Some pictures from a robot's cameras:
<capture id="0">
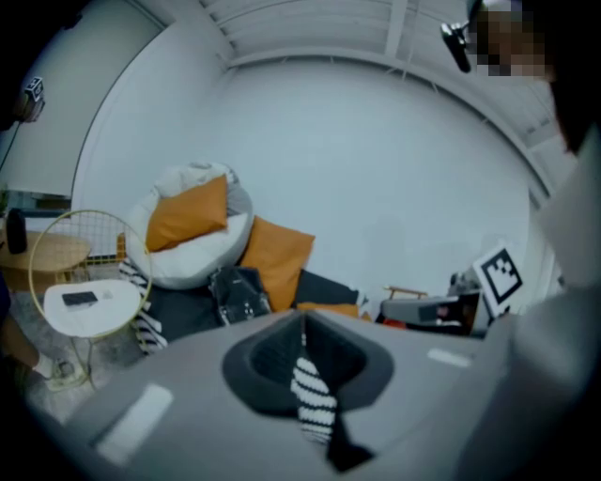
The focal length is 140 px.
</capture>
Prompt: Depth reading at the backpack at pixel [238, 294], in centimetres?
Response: 57.7

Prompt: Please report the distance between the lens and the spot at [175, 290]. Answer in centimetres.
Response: 57.6

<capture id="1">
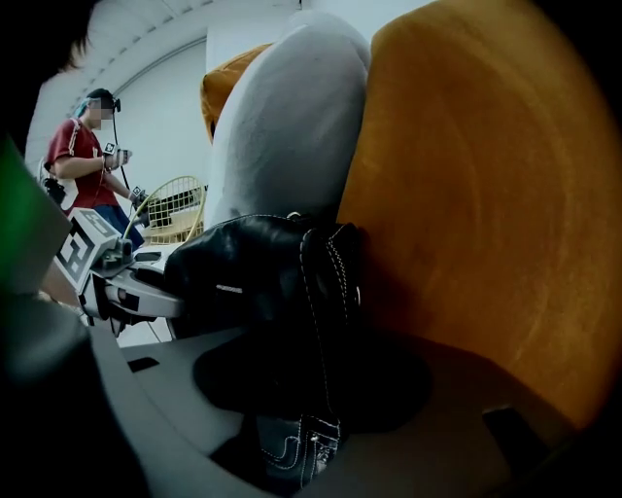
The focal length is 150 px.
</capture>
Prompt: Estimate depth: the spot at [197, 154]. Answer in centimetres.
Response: 121.3

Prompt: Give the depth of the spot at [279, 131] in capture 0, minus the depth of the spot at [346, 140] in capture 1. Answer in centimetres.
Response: 77.3

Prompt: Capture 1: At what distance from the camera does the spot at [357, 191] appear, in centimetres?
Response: 13.9

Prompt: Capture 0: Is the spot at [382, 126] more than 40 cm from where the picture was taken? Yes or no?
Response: yes

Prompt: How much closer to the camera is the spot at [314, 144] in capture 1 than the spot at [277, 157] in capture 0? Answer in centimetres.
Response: 79.0

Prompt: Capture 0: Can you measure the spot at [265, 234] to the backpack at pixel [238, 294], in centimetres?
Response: 35.1

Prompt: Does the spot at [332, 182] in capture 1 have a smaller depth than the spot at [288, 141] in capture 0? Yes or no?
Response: yes

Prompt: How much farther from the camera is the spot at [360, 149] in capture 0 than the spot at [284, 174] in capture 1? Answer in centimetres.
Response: 65.1

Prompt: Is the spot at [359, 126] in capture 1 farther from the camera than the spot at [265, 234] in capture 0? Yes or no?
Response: no

